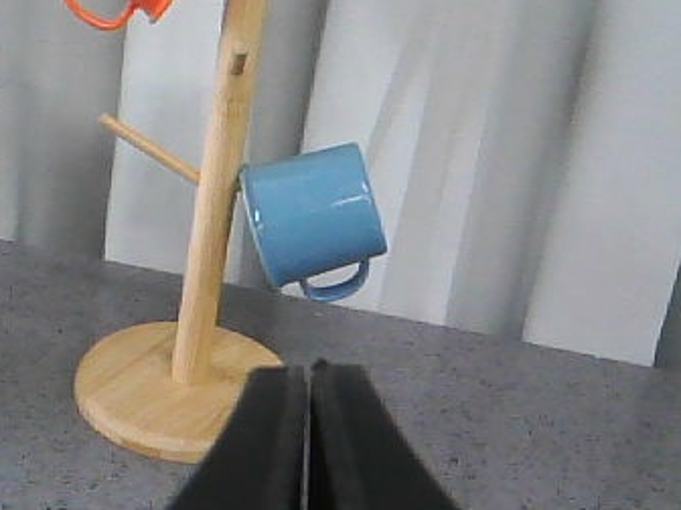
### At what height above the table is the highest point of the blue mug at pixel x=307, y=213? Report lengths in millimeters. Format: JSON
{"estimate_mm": 160}

